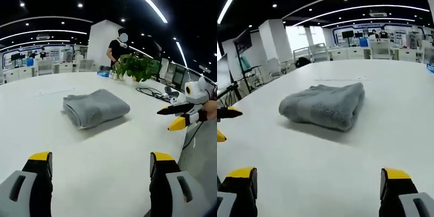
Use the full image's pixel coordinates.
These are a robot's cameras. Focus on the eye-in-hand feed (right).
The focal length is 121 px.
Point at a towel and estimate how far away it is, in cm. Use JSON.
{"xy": [324, 104], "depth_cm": 24.5}
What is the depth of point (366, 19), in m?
4.49
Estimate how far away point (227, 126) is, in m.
0.40
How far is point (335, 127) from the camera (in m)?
0.24
